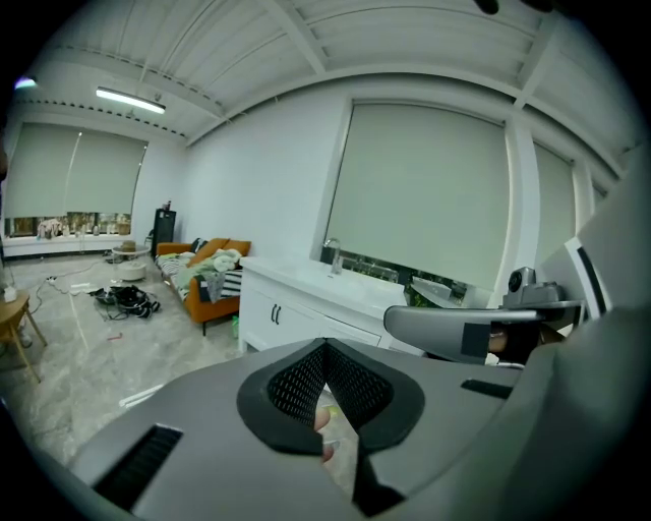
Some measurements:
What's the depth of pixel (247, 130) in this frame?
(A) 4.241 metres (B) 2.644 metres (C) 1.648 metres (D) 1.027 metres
C
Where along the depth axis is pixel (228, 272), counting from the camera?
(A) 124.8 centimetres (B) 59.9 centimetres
A
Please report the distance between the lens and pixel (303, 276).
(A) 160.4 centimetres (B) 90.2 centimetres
B
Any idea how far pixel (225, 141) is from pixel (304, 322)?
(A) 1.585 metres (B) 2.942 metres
B
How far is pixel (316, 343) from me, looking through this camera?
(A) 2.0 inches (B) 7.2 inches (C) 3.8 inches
C
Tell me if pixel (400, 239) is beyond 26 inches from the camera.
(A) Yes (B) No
A
